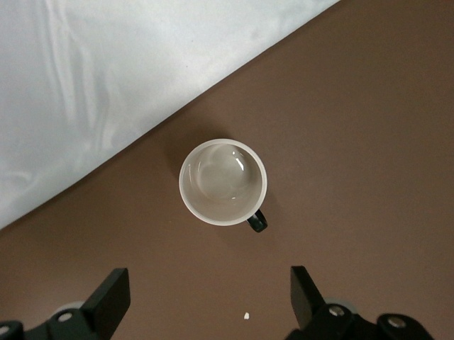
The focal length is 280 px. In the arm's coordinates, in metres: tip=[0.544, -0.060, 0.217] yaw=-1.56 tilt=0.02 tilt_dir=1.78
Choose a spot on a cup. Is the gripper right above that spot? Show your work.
Cup: pixel (223, 173)
Spot straight below the gripper: (223, 195)
Offset right in the picture: about 0.000 m
Offset up in the picture: about 0.029 m
Picture right, in the arm's axes = (cos(yaw), sin(yaw)) = (cos(-1.56), sin(-1.56)) = (0.011, -1.000)
Picture up, in the arm's axes = (-sin(yaw), cos(yaw)) = (1.000, 0.011)
Move = offset right * picture right + offset up * picture up = 0.000 * (0.011, -1.000) + 0.029 * (1.000, 0.011) = (0.029, 0.000) m
Goal = tip + move = (0.544, -0.060) + (0.029, 0.000) = (0.573, -0.060) m
Distance to move = sqrt(0.029^2 + 0.000^2) = 0.029 m
Lined up (within 0.02 m)? 0.029 >= 0.02, so no
